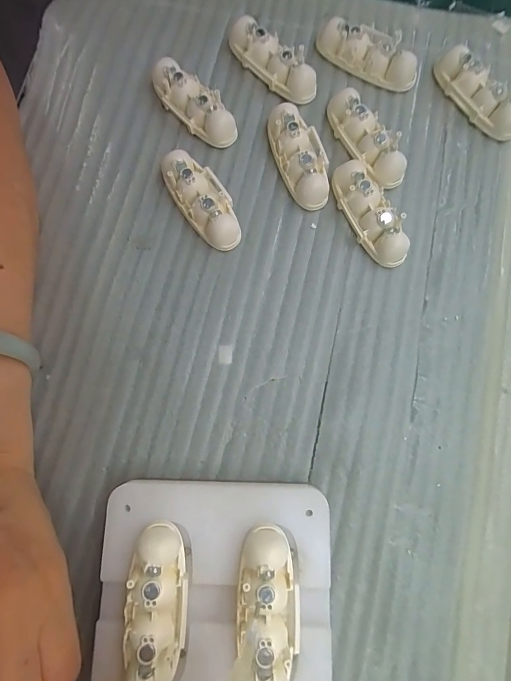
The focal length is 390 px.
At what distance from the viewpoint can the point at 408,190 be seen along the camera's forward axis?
0.222 meters

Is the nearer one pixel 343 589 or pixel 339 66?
pixel 343 589

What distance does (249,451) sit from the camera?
0.642ft

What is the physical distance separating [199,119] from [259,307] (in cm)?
11.6

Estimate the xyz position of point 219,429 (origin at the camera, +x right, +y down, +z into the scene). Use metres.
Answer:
(-0.019, 0.046, 0.198)

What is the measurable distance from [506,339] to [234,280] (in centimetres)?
14.8

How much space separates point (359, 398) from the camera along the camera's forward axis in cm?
19.5

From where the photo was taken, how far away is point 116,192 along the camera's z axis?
0.223 meters

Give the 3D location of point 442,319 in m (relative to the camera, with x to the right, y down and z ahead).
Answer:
(0.100, -0.011, 0.207)

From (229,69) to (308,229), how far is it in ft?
0.387

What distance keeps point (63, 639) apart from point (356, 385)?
0.518 ft

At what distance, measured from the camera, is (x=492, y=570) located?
0.599ft

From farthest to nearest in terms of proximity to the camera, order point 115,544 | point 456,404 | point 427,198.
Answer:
point 427,198
point 456,404
point 115,544

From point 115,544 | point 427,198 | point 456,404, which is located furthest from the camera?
point 427,198

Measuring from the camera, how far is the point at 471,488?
0.618 feet

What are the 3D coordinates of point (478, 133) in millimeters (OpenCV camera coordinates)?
(134, -124, 231)

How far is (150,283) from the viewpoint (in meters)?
0.211

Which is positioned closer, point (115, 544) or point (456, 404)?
point (115, 544)

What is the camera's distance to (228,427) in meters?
0.198

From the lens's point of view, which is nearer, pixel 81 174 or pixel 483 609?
pixel 483 609

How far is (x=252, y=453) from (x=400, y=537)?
0.266ft

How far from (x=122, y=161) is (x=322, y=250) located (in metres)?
0.129

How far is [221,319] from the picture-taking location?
0.207 m
